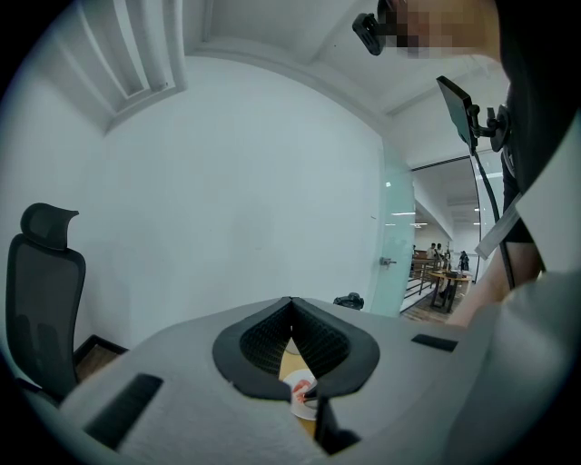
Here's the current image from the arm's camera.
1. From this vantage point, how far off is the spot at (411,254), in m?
1.422 m
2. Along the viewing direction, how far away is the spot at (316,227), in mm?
952 mm
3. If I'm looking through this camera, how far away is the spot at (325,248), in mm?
983 mm
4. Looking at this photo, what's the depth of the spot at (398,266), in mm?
1297 mm
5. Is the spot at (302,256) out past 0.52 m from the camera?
Yes
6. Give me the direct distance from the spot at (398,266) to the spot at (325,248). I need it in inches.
41.8 in
